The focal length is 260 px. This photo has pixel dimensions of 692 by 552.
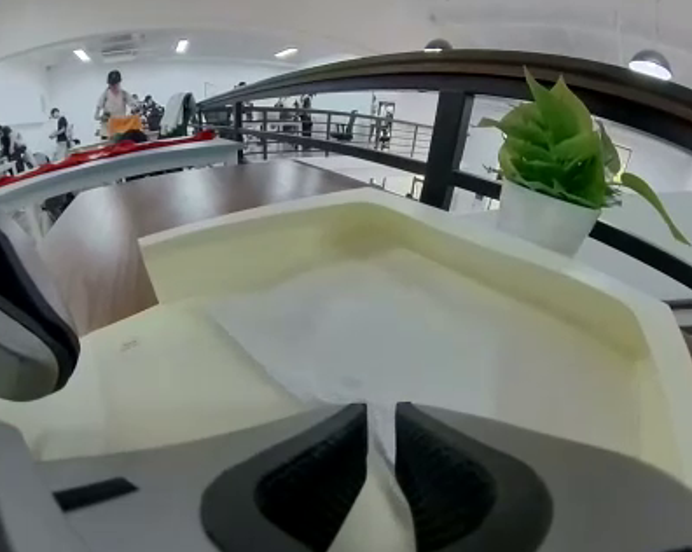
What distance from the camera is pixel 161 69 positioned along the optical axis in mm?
3467

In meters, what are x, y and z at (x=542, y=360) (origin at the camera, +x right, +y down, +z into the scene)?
(0.127, 0.056, 0.141)

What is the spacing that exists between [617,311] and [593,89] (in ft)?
1.063

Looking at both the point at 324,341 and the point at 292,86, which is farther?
the point at 292,86

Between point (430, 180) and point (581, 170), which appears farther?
point (430, 180)

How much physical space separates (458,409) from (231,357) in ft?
0.444

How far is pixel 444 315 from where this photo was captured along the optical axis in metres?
0.184

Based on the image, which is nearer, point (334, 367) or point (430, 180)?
point (334, 367)

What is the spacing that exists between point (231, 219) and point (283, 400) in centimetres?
12.7

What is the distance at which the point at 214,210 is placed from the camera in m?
0.376

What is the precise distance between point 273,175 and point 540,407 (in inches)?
24.98

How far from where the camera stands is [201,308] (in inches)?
7.47

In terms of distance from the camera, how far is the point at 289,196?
45.4cm

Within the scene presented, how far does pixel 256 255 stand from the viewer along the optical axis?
201 millimetres

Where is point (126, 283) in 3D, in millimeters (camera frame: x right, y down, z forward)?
(-204, 7, 212)

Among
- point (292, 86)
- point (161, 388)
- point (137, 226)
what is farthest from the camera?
point (292, 86)

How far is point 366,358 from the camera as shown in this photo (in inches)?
6.03

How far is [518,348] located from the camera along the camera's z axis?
0.151 meters

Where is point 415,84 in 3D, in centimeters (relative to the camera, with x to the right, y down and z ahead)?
(13.3, -39.1, 45.8)

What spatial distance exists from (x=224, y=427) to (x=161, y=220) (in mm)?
334

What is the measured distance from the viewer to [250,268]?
0.671 feet

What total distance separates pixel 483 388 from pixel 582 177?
198 mm

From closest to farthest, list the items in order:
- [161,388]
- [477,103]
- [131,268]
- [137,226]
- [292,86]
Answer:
[161,388] → [131,268] → [137,226] → [477,103] → [292,86]
